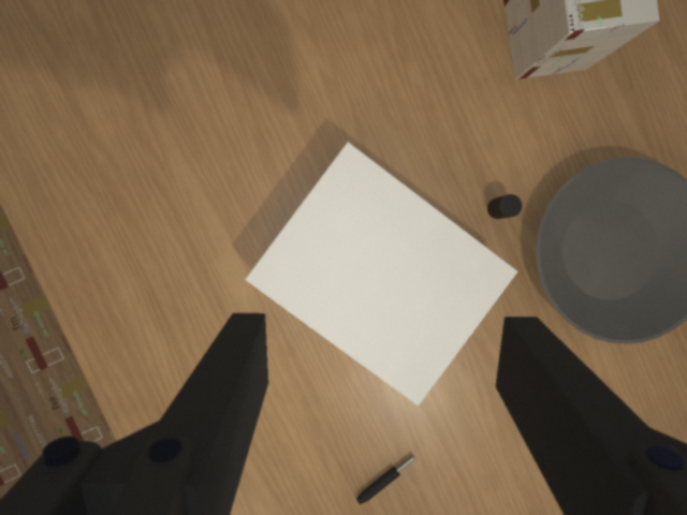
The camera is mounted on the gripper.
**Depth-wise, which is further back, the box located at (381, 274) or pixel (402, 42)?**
Pixel (402, 42)

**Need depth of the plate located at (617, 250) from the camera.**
37.2 cm

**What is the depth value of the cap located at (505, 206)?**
34.5 cm

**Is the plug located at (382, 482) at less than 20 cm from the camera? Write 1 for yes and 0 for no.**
0

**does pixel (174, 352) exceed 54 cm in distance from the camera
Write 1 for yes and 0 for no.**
0

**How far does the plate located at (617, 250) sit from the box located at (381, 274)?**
20.7 cm

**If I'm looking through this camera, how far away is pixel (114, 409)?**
36.0 cm

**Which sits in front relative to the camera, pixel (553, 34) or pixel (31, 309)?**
Pixel (553, 34)

